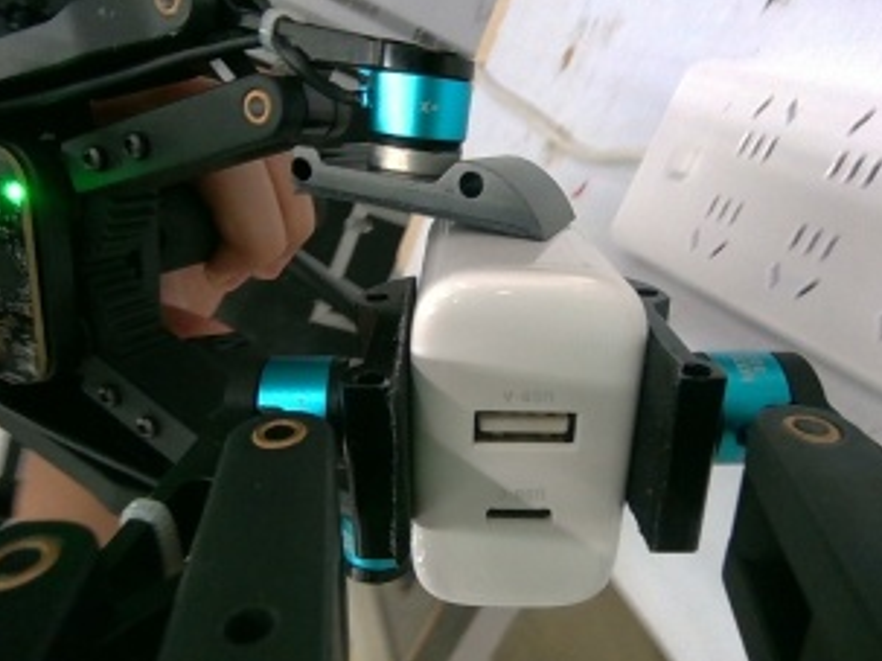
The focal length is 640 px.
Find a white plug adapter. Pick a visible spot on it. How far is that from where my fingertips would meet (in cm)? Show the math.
Where the fingertips would meet: pixel (494, 368), depth: about 11.2 cm
White plug adapter: pixel (528, 330), depth: about 8.6 cm
Forward = object depth - fingertip depth = 8.6 - 11.2 = -2.6 cm
Right of the fingertips: about 0.3 cm
Down from the fingertips: about -0.7 cm
Total distance = sqrt(forward^2 + right^2 + down^2) = sqrt((-2.6)^2 + 0.3^2 + (-0.7)^2) = 2.7 cm
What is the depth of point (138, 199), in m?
0.131
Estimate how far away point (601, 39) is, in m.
0.399
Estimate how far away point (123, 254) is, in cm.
13.3
